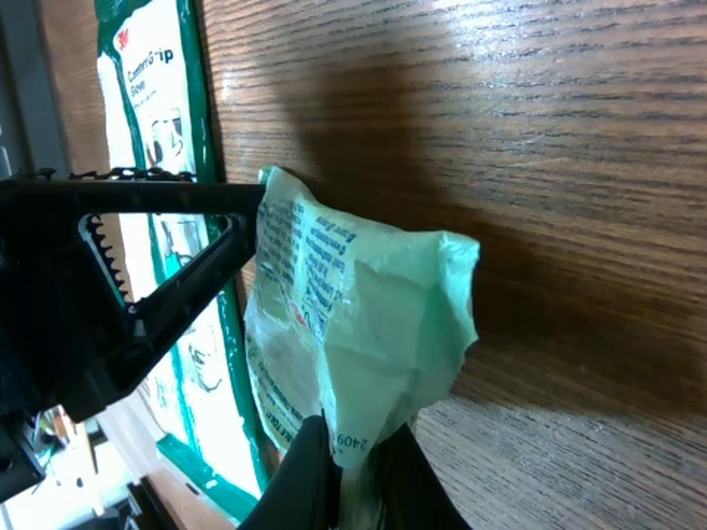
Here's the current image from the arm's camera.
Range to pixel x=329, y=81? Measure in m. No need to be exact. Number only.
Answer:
0.14
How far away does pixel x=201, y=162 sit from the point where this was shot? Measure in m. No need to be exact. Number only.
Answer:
0.20
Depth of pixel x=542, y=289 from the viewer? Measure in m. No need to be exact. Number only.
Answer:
0.10
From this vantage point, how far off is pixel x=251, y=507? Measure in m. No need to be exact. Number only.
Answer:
0.24
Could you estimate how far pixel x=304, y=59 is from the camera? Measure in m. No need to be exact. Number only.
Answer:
0.15
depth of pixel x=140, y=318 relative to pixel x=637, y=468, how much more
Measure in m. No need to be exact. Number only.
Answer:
0.05
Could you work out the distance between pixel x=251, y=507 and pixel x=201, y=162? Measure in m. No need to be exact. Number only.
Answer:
0.17
